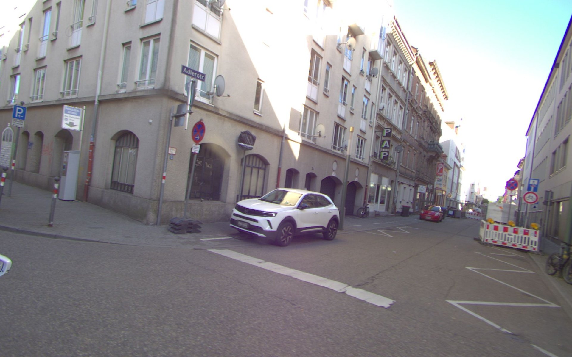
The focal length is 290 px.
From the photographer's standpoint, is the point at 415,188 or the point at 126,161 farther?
the point at 415,188

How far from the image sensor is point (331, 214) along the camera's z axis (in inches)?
388

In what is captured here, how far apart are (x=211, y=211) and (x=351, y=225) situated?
27.7 ft

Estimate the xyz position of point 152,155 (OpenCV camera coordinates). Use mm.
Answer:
(-3792, -850, 8293)

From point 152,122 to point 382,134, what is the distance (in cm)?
1810

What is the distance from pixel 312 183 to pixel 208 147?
7.03 m

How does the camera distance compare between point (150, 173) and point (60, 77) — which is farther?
point (60, 77)

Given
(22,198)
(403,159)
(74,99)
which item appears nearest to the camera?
(22,198)

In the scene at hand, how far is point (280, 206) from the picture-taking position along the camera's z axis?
27.2ft

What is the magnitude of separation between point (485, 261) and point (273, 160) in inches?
333

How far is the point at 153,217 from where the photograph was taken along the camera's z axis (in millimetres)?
8191

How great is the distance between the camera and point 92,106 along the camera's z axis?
10.4 m

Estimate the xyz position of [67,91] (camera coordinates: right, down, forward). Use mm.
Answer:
(-8582, -3589, 11493)

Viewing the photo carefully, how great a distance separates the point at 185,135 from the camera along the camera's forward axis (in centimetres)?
875

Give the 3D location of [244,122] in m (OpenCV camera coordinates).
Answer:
(-1.54, -2.22, 10.57)

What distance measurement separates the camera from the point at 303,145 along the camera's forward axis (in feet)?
46.1

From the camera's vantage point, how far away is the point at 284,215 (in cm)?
794

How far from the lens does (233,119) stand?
1015cm

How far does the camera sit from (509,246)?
47.1 feet

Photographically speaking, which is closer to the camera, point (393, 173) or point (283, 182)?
point (283, 182)

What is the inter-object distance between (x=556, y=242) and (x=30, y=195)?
3014cm

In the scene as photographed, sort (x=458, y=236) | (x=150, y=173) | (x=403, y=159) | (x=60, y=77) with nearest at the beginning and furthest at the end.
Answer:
(x=150, y=173) < (x=60, y=77) < (x=458, y=236) < (x=403, y=159)

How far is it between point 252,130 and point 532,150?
5135 centimetres
